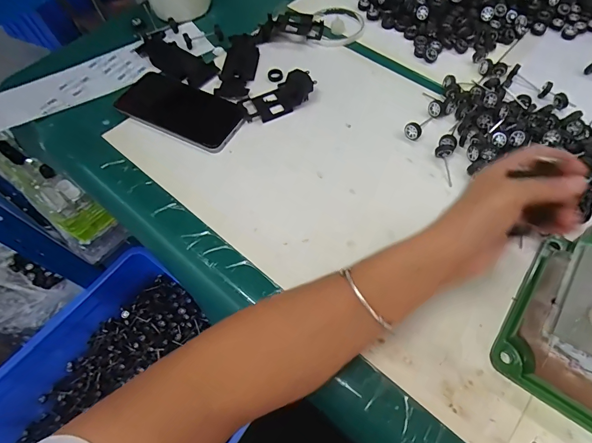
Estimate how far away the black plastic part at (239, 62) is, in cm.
49.7
